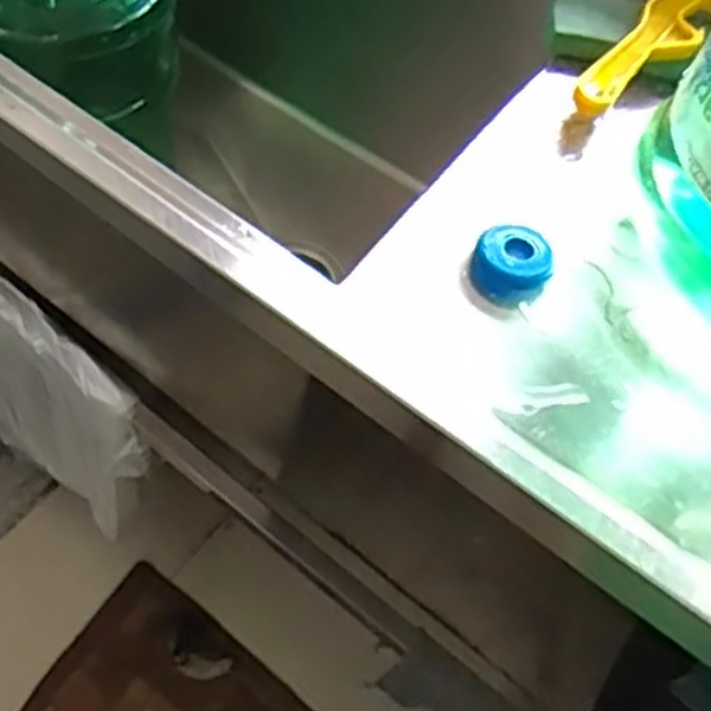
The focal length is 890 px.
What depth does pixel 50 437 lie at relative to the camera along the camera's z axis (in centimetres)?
112.3

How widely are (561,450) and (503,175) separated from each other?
226mm

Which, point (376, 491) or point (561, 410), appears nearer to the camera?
point (561, 410)

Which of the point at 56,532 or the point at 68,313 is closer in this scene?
the point at 68,313

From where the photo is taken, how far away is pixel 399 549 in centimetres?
142.9

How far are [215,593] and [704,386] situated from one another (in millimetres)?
888

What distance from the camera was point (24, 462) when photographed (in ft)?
4.229

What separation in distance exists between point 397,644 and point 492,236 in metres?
0.453

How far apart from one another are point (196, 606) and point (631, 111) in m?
0.938

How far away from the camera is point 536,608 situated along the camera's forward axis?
1337 millimetres

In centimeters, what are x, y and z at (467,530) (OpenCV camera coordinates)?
(16.6, 26.7, 145.9)

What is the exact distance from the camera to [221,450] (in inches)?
53.25

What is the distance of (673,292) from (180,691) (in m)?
0.870

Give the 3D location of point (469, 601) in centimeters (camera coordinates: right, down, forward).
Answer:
(16.0, 35.6, 139.1)

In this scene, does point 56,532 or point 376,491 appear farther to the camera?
point 376,491

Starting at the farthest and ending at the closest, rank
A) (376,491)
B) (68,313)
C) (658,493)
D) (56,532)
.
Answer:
(376,491), (56,532), (68,313), (658,493)

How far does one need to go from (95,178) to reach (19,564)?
0.843 meters

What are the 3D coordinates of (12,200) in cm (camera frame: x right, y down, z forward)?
(-48.6, -21.8, 119.9)

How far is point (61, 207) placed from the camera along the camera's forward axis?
1213 mm

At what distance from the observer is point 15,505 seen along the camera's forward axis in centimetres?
127.9

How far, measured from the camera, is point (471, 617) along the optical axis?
1371 millimetres

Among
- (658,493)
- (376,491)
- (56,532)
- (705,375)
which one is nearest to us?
(658,493)

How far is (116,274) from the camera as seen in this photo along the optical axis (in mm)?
1302
